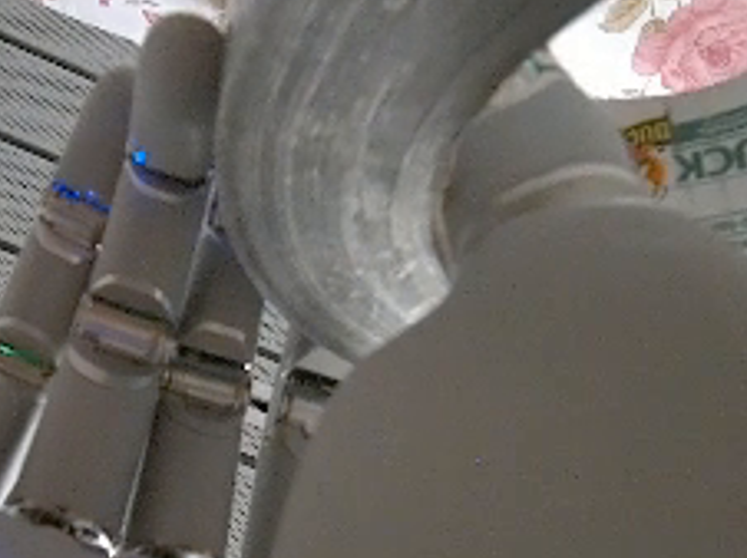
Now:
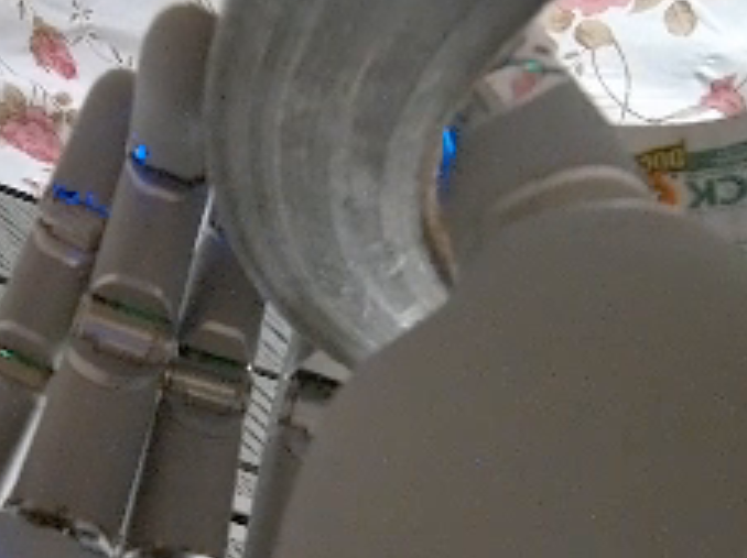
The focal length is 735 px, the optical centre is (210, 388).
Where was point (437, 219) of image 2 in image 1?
moved
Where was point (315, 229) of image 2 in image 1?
moved
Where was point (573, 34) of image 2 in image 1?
out of view
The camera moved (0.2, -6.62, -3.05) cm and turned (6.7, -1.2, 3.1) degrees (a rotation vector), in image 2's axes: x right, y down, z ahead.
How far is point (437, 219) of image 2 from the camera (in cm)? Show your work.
Same point in image 1: it moved, so can't triangulate
Estimated depth ≈ 9.4 cm
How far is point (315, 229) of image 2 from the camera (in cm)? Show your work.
Same point in image 1: it moved, so can't triangulate
Estimated depth ≈ 9.6 cm
